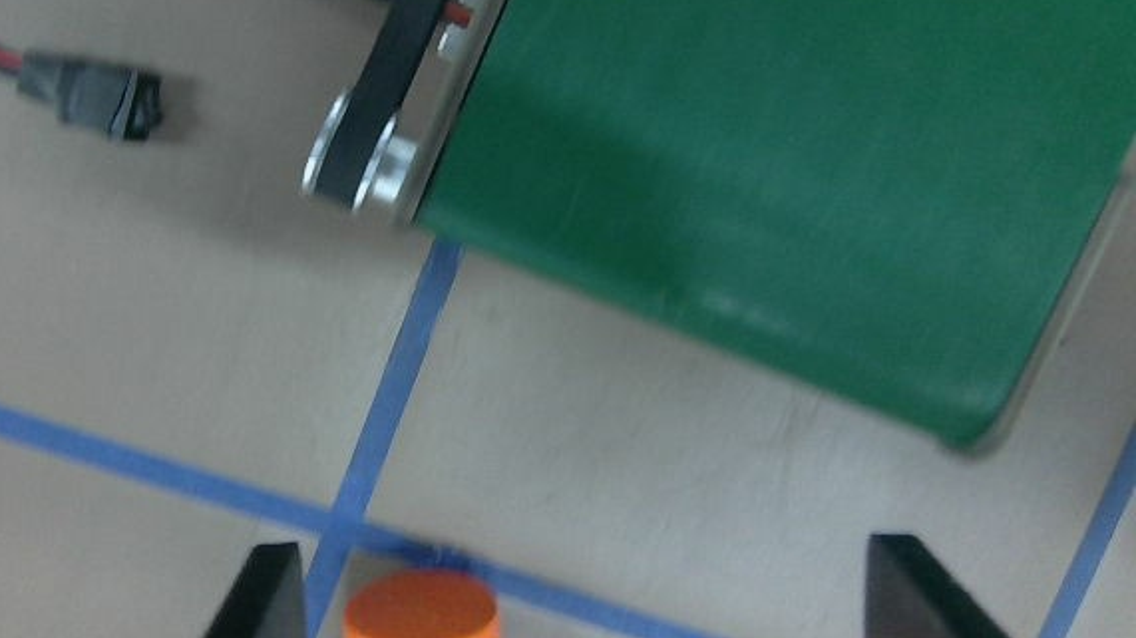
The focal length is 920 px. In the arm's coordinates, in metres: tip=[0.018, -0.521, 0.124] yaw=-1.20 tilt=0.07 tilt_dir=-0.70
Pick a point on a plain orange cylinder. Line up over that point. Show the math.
Plain orange cylinder: pixel (422, 629)
Spot straight below the gripper: (521, 380)
Gap right in the picture ≈ -0.032 m
Gap up in the picture ≈ -0.063 m
Picture right, in the arm's axes = (cos(yaw), sin(yaw)) = (cos(-1.20), sin(-1.20)) = (0.362, -0.932)
Picture up, in the arm's axes = (-sin(yaw), cos(yaw)) = (0.932, 0.362)
Move = gap right × picture right + gap up × picture up = -0.032 × (0.362, -0.932) + (-0.063) × (0.932, 0.362) = (-0.070, 0.007) m
New position = tip + move = (0.018, -0.521) + (-0.070, 0.007) = (-0.052, -0.514) m
Length of the move = √((-0.070)² + 0.007²) = 0.070 m
Lined up before the move (within 0.02 m)? 0.070 ≥ 0.02, so no
